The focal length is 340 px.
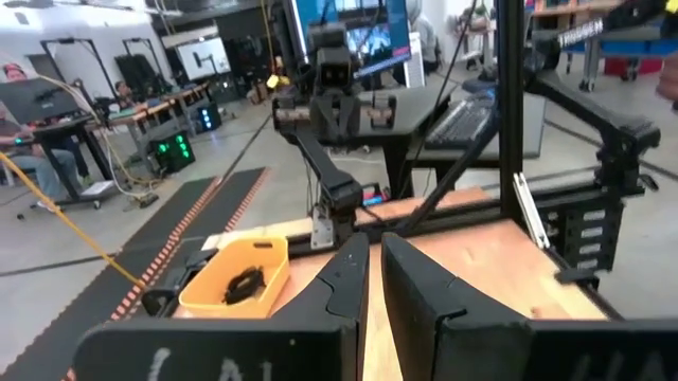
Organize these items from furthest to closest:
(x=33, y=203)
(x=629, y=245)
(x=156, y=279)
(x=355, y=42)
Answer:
(x=33, y=203) > (x=156, y=279) > (x=629, y=245) > (x=355, y=42)

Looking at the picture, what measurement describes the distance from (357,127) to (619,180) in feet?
1.973

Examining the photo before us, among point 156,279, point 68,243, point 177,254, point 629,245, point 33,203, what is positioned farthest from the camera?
point 33,203

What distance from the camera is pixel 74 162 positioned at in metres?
3.770

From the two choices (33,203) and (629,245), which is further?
(33,203)

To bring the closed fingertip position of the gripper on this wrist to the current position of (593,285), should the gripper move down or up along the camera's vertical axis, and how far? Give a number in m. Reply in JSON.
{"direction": "down", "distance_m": 0.127}

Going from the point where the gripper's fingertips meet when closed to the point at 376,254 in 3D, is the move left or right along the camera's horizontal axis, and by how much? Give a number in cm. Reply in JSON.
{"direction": "right", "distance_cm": 6.3}

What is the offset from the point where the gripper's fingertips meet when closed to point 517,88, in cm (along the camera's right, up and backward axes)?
(30.9, 21.0, -50.9)

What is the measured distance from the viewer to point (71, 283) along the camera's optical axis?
246.3cm

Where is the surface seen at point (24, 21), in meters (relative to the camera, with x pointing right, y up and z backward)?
(-3.794, 2.060, -4.079)

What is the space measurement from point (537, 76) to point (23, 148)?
183.97 inches

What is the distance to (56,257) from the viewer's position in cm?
288.3

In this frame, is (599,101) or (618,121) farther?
(599,101)

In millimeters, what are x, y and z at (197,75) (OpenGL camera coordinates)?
(-2257, 1849, -5344)

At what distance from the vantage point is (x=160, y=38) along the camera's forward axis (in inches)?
202.34

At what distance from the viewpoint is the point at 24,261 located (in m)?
2.914

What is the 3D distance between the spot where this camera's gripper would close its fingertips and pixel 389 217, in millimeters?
701

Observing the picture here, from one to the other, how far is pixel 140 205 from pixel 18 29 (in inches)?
107.81

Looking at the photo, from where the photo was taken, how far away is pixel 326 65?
0.483m

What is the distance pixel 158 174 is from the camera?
14.022 ft

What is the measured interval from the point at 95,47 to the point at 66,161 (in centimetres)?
185.2

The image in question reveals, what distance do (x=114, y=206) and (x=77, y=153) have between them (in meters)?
0.818

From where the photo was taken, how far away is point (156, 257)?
2549mm

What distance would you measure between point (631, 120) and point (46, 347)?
2719mm

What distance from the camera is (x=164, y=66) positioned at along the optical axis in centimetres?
521.5

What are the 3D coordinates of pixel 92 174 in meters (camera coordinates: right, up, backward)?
(-3.042, 0.238, -4.150)

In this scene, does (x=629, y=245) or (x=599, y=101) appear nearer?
(x=629, y=245)
